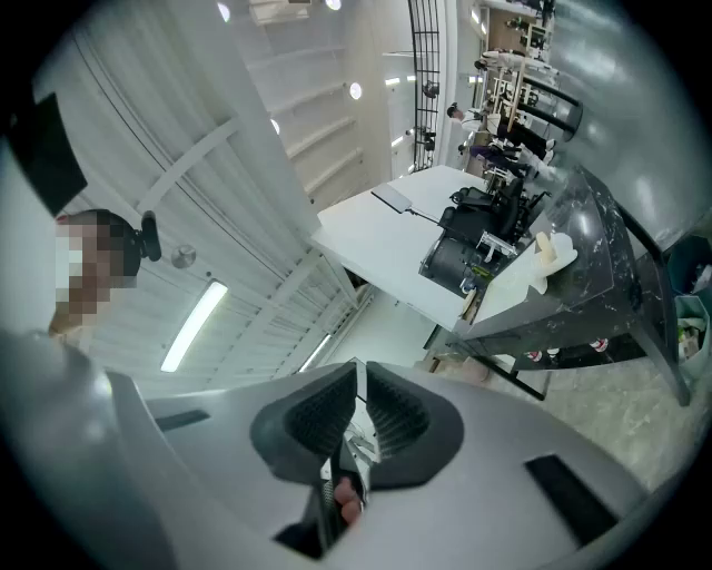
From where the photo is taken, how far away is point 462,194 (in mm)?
2083

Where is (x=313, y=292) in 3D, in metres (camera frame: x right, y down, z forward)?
(-0.904, 0.217, 3.418)

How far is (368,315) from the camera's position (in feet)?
17.895

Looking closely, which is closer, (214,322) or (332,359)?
(214,322)

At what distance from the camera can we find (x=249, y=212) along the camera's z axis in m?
1.589

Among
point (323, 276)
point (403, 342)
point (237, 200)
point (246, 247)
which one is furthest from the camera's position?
point (403, 342)

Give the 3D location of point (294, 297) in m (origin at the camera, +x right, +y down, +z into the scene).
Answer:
(-1.164, 0.299, 3.018)

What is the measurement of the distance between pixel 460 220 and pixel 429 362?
3605mm

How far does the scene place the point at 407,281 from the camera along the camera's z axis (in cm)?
178.6

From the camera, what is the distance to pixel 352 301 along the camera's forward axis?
4.802 meters

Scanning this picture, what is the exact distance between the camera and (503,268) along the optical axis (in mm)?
748

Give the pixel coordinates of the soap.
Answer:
(544, 242)

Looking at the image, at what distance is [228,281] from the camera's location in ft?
5.447

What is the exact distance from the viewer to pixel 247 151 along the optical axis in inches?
45.02

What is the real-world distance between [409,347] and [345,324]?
2163mm

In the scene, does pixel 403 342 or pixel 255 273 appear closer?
pixel 255 273

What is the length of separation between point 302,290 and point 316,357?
267.8 centimetres

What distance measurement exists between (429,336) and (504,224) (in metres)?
4.336
